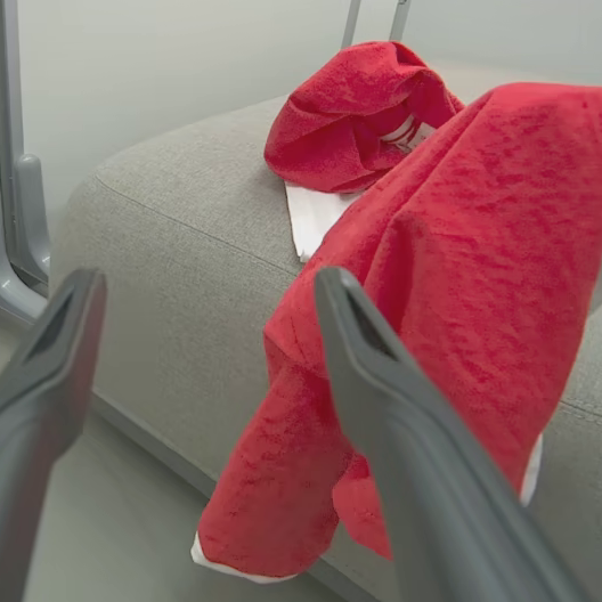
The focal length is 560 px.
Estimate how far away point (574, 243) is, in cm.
18.3
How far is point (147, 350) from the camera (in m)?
0.493
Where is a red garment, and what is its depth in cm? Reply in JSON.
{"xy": [333, 148], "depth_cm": 43.8}
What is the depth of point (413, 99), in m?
0.427
